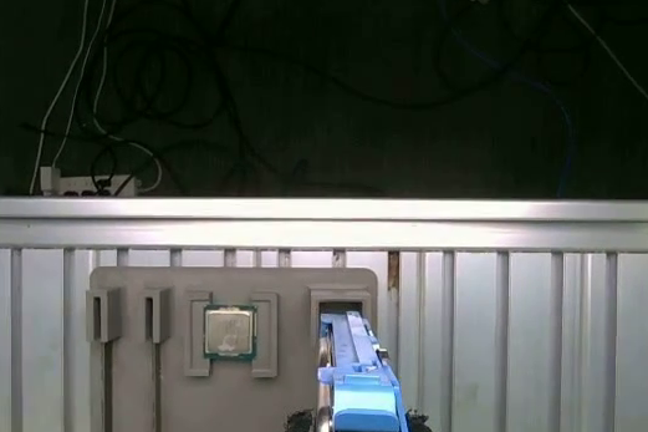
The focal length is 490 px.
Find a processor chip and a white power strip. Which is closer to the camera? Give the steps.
Processor chip: pixel (230, 326), depth ≈ 34.2 cm
White power strip: pixel (56, 186), depth ≈ 119.0 cm
Depths: 34.2 < 119.0
Closer: processor chip
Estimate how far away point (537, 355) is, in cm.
36.0
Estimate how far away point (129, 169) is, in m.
1.21
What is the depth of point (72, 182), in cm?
119.9
